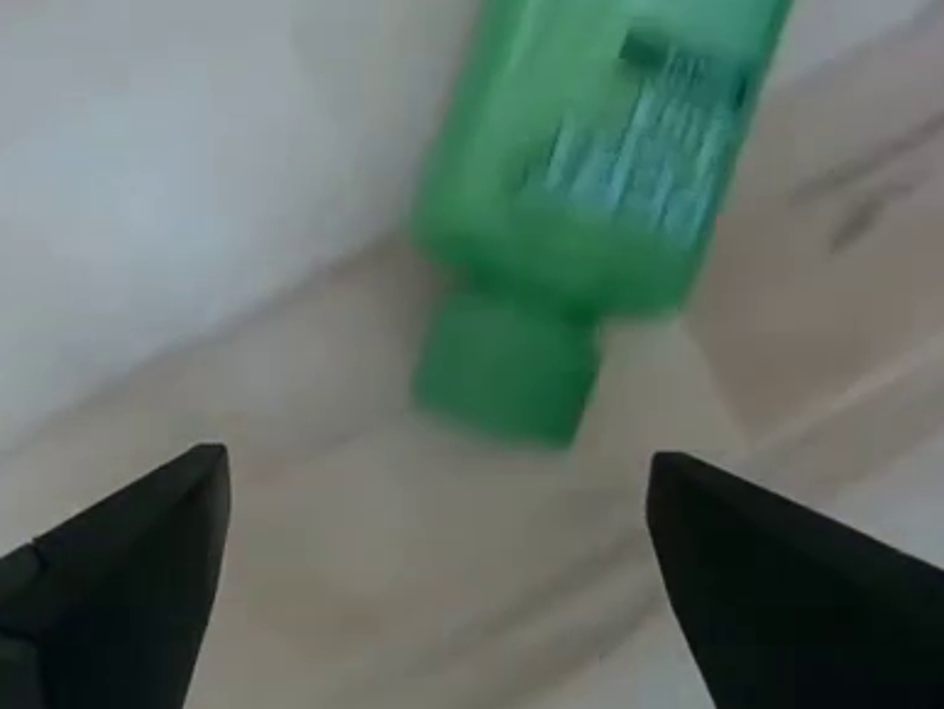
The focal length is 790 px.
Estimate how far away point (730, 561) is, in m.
0.085
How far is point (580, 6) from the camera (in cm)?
9.2
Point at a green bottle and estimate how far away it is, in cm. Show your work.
Position in the image: (639, 1)
Edge pixels: (458, 97), (726, 192)
Size in the image = √((726 − 458)² + (192 − 97)²) = 284 px
Real size ≈ 3.4 cm
Depth = focal length × real size ÷ size in the image = 790 × 3.4 ÷ 284 = 9.5 cm
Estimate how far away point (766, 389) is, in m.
0.119
